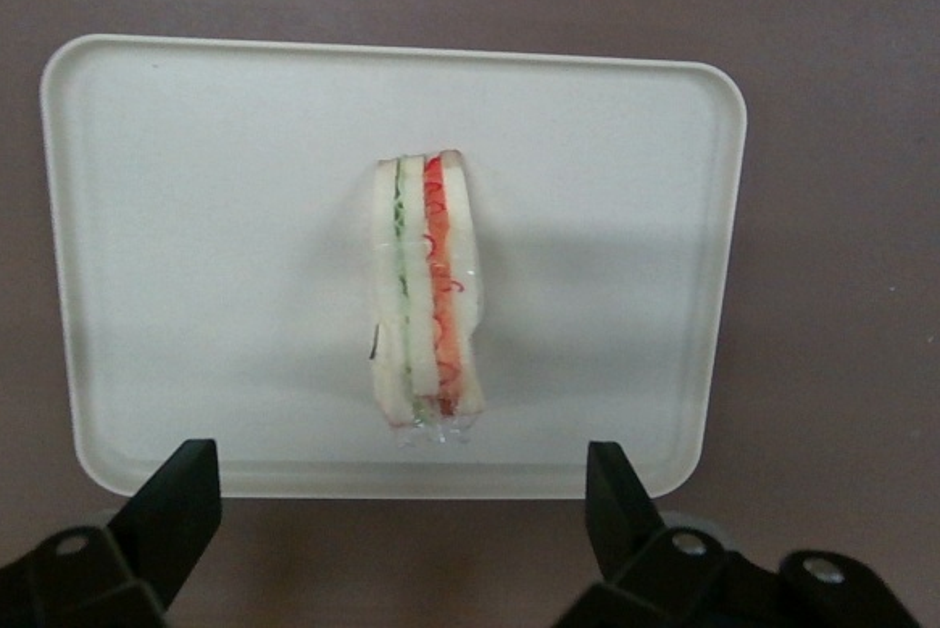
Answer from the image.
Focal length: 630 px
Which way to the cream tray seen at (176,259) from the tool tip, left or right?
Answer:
left
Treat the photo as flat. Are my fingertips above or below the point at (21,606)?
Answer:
above
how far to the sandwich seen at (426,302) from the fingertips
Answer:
15.1 cm
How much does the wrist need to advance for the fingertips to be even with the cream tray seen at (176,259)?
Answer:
19.4 cm
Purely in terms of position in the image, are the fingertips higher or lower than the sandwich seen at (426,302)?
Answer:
lower
